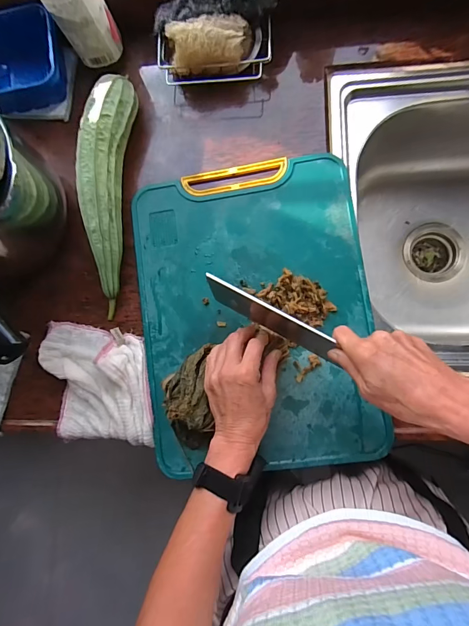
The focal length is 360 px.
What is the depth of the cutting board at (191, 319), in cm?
46.6
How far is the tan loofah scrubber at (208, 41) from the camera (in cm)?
47.2
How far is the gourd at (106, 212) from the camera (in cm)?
48.2
